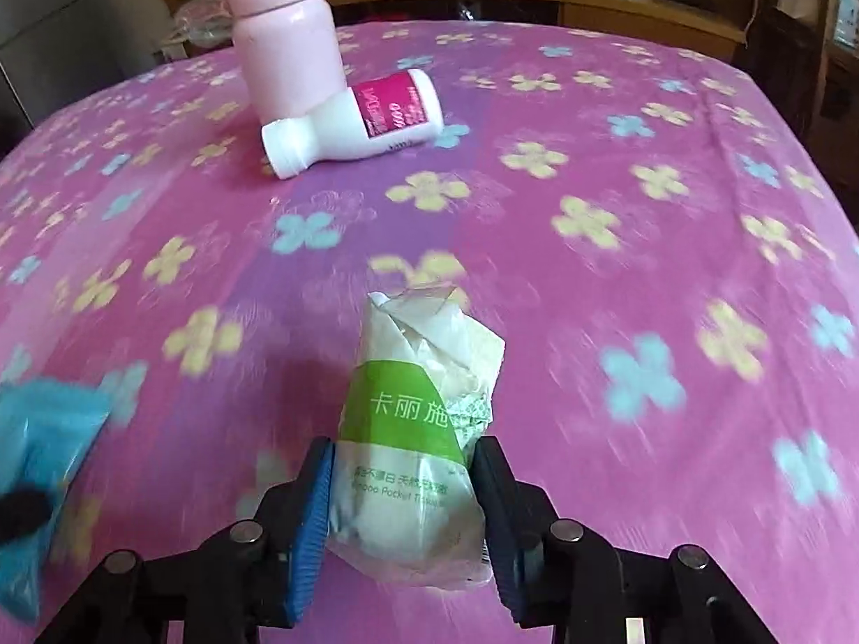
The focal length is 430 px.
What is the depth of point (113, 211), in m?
0.298
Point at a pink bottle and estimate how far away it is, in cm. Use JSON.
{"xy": [285, 39], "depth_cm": 21.0}
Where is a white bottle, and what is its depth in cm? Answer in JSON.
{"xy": [393, 111], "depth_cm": 22.9}
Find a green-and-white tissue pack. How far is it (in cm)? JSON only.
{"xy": [405, 515], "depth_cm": 9.3}
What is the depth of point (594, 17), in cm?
82.5
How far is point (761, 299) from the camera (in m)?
0.162
